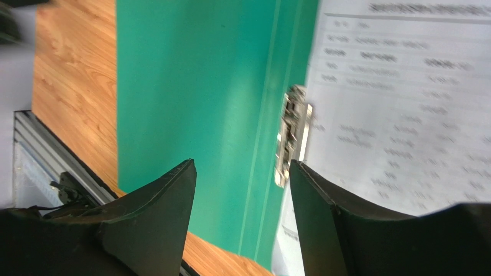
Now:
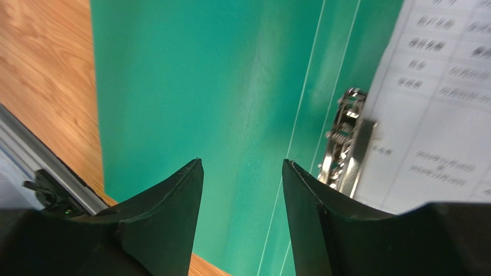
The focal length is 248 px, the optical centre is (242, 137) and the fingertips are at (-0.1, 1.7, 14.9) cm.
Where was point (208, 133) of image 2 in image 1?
[202, 132]
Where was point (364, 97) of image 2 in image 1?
[303, 90]
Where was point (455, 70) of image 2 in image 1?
[354, 68]
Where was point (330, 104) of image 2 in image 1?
[282, 98]
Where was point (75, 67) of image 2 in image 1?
[101, 83]
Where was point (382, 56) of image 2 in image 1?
[309, 60]
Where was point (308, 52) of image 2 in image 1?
[266, 62]
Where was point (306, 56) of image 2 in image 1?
[264, 65]
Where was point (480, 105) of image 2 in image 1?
[372, 90]
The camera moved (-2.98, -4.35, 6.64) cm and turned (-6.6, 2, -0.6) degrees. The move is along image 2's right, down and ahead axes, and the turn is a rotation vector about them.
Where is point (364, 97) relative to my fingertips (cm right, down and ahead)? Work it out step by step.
In image 1: (303, 90)
Lens distortion: small
Without the rotation = (303, 90) rotated by (6.6, -2, 0.6) degrees = (296, 61)
Parallax in x = 296 - 364 = -68 px
Pixels from centre = 296 - 242 = 54 px
Depth = (focal length * move right - pixels from centre * move ahead) / parallax = (248 * (-2.98) - 54 * 6.64) / (-68) = (-739.04 - 358.56) / (-68) = -1097.6 / (-68) = 16.1 cm
Right of the camera = (x - centre x) * depth / focal length = (364 - 242) * 16.1 / 248 = 7.9 cm
Down from the camera = (y - centre y) * depth / focal length = (97 - 137) * 16.1 / 248 = -2.6 cm
From the fingertips = (right, down, depth) - fingertips = (7.9, -2.6, 16.1) - (-0.1, 1.7, 14.9) = (8.0, -4.3, 1.2) cm
Between the fingers? no
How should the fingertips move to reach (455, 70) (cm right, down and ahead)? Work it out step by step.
In image 1: (354, 68)
Lens distortion: small
Without the rotation = (354, 68) rotated by (6.6, -2, 0.6) degrees = (349, 39)
Parallax in x = 349 - 455 = -106 px
Pixels from centre = 349 - 242 = 107 px
Depth = (focal length * move right - pixels from centre * move ahead) / parallax = (248 * (-2.98) - 107 * 6.64) / (-106) = (-739.04 - 710.48) / (-106) = -1449.52 / (-106) = 13.7 cm
Right of the camera = (x - centre x) * depth / focal length = (455 - 242) * 13.7 / 248 = 11.8 cm
Down from the camera = (y - centre y) * depth / focal length = (70 - 137) * 13.7 / 248 = -3.7 cm
From the fingertips = (right, down, depth) - fingertips = (11.8, -3.7, 13.7) - (-0.1, 1.7, 14.9) = (11.9, -5.4, -1.2) cm
Between the fingers? no
